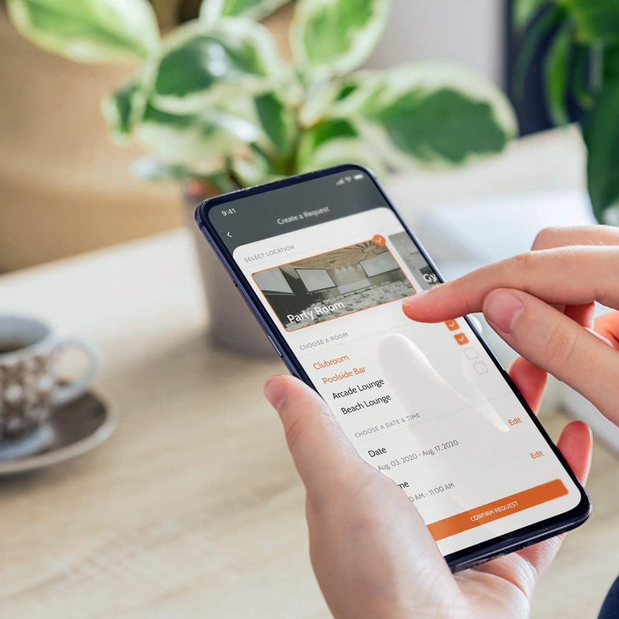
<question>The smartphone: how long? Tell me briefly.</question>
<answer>At full length, the smartphone measures close to 14.5 centimeters.</answer>
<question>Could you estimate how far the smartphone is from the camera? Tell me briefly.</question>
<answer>Seen from the camera, the smartphone lies at a depth of 51.7 centimeters.</answer>
